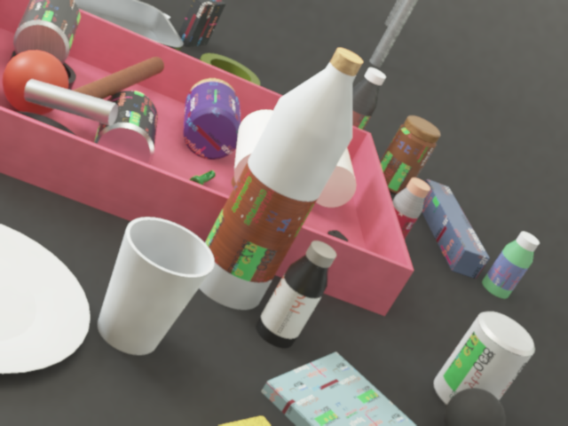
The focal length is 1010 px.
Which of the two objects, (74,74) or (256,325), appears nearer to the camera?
(256,325)

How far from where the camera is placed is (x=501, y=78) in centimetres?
265.4

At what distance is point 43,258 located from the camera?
1.035 meters

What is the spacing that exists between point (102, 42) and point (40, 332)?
665 mm

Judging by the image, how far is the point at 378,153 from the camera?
1.772m

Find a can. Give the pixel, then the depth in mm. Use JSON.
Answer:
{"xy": [130, 127], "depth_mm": 1235}

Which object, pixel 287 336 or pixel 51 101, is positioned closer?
pixel 287 336

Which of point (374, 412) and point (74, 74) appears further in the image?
point (74, 74)

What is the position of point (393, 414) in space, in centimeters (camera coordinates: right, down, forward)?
(11.8, 21.7, 108.7)

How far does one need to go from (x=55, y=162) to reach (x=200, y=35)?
2.265ft

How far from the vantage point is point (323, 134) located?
1.044 metres

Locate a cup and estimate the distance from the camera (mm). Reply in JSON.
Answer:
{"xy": [151, 287], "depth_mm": 942}

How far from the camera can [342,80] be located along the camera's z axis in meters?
1.044

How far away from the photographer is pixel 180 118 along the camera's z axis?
1.503 metres

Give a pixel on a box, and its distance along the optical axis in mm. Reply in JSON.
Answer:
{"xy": [201, 22], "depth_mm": 1760}

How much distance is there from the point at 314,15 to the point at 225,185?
1.042 metres

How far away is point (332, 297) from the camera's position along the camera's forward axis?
1.269 metres

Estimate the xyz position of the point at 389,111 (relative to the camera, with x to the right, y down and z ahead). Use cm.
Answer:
(20.7, -20.0, 199.4)

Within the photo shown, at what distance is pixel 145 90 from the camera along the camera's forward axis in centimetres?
153.2

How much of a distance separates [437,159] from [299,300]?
863 millimetres
